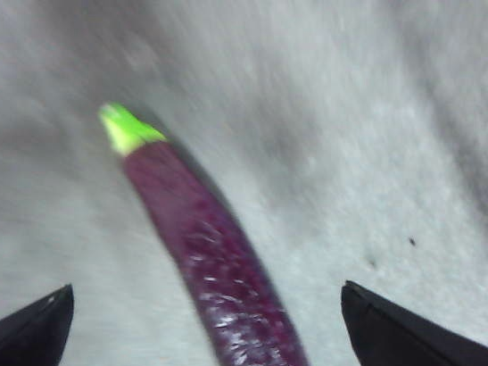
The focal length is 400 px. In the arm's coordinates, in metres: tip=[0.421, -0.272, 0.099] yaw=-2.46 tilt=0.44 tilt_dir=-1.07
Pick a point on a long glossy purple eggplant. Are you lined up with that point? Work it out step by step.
Long glossy purple eggplant: pixel (247, 323)
Where the gripper would land: (200, 283)
Offset right in the image: about 0.022 m
Offset up in the image: about -0.018 m
Image right, in the arm's axes = (cos(yaw), sin(yaw)) = (cos(-2.46), sin(-2.46)) = (-0.777, -0.630)
Image up, in the arm's axes = (-sin(yaw), cos(yaw)) = (0.630, -0.777)
Move = offset right * image right + offset up * image up = 0.022 * (-0.777, -0.630) + (-0.018) * (0.630, -0.777) = (-0.028, 0.000) m
New position = tip + move = (0.421, -0.272) + (-0.028, 0.000) = (0.393, -0.272) m
Distance to move = sqrt((-0.028)^2 + 0.000^2) = 0.028 m
Lined up (within 0.02 m)? 0.028 >= 0.02, so no
